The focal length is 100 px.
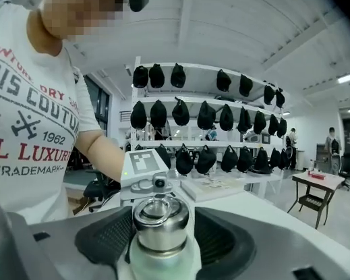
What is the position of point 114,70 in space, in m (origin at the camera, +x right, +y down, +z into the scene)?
(-2.562, -3.234, 3.773)

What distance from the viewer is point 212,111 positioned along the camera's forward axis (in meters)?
0.876

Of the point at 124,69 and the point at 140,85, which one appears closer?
the point at 140,85

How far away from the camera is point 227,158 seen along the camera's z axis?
90.0 centimetres

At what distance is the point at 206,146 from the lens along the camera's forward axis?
934 millimetres

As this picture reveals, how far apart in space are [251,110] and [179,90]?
1.027 metres

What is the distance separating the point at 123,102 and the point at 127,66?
2.906 meters

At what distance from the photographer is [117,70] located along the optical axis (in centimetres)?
381.5

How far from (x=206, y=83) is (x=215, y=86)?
0.491 feet

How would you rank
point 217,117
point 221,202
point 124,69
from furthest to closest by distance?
point 124,69, point 217,117, point 221,202

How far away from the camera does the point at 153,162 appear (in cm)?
19.3

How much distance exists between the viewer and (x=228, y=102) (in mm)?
1004

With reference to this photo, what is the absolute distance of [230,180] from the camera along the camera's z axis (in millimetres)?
470

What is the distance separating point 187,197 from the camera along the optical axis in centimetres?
36.4

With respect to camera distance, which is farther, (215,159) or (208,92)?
(208,92)

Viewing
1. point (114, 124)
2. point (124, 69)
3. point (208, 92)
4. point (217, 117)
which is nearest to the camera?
point (217, 117)

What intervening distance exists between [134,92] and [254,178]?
1594 mm

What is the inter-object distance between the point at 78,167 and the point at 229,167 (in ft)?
16.264

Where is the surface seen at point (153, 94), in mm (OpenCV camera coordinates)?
(-327, -733, 1553)

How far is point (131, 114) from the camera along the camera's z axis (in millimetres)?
877

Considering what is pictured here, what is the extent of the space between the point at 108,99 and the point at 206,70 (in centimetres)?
625.4

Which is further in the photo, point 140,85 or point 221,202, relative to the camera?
point 140,85

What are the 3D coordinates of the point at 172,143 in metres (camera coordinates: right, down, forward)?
(-0.018, 0.030, 0.928)
